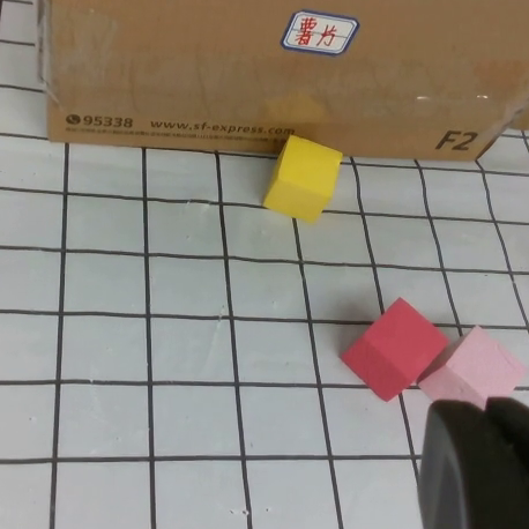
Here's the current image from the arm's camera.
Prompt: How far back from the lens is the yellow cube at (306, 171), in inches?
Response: around 16.7 inches

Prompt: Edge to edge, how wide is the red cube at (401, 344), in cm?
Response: around 4.9 centimetres

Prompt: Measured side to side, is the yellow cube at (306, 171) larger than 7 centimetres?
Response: no

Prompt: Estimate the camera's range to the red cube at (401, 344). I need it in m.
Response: around 0.377 metres

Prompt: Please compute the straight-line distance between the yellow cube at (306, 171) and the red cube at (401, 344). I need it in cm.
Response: around 12.0 centimetres

